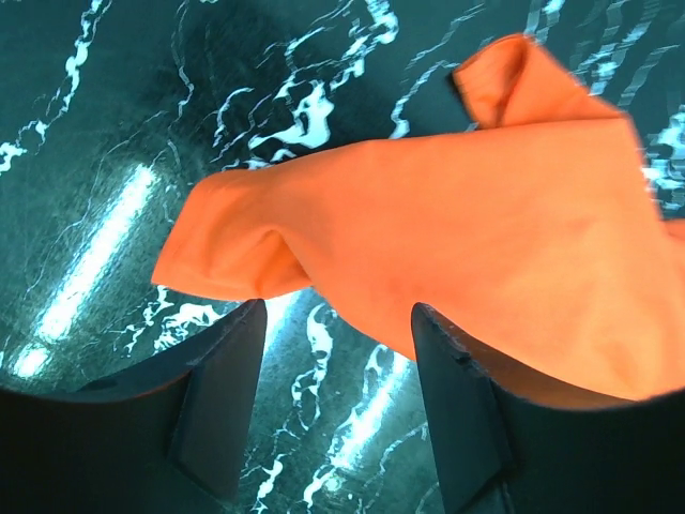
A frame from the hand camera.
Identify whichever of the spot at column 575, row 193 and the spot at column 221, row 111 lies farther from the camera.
the spot at column 575, row 193
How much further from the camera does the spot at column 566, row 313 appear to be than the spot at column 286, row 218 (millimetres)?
69 mm
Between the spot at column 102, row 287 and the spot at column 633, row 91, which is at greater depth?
the spot at column 633, row 91
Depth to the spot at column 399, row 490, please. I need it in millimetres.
320 mm
